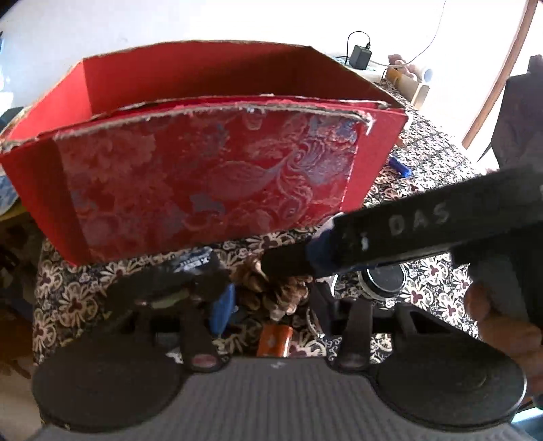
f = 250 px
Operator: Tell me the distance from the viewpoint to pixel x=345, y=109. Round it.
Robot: 14 cm.
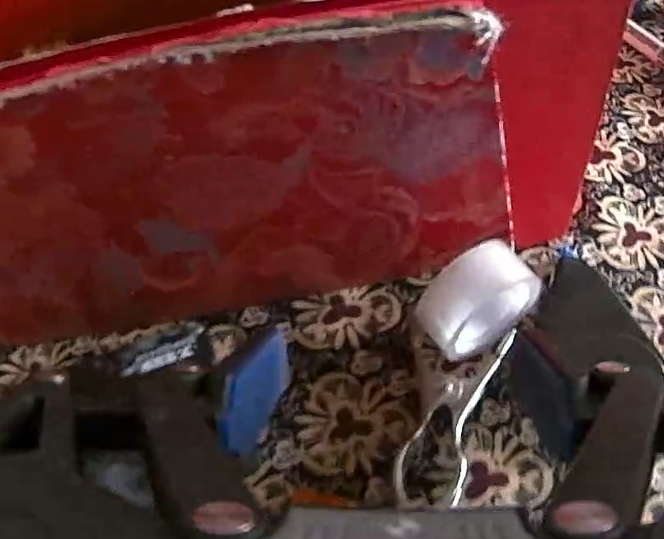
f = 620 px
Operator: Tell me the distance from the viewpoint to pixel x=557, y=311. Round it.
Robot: 22 cm.
